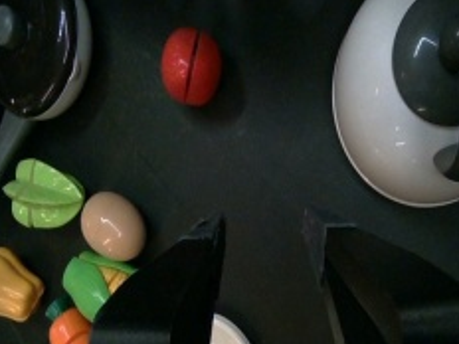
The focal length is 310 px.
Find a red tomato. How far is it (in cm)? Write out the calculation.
Location: (190, 58)
Endpoints: (161, 67), (220, 67)
Apparent span = 220 − 161 = 59 px
True span ≈ 4.5 cm
Depth = focal length × true span / apparent span = 310 × 4.5 / 59 = 23.6 cm
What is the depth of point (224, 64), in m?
0.267
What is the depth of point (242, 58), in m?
0.264
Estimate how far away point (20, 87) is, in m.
0.275
